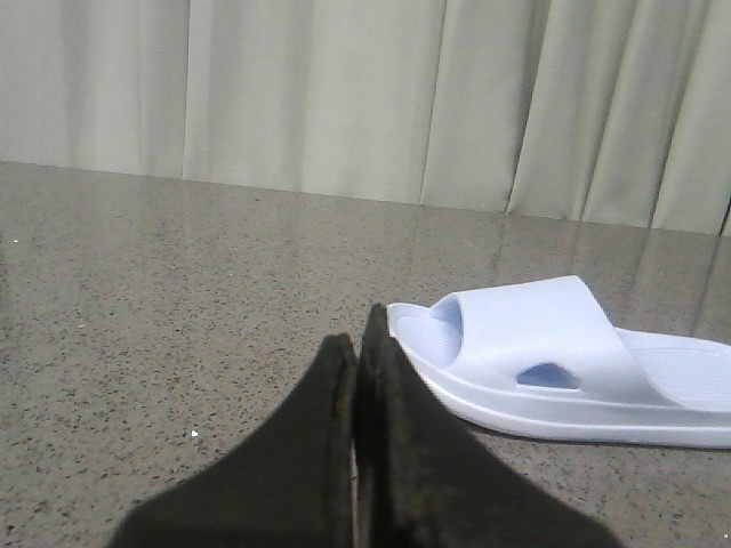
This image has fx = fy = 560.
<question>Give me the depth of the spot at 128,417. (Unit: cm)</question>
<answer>Looks like 26.7cm.</answer>
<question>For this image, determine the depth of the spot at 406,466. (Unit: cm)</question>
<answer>It's 7.2cm away.</answer>
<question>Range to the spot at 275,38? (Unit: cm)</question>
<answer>Somewhere near 68.4cm.</answer>
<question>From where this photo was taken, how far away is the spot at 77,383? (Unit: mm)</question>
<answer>That's 289mm.</answer>
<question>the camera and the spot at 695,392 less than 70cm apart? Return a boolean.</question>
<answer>true</answer>
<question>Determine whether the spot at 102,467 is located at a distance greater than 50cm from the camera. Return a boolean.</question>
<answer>false</answer>
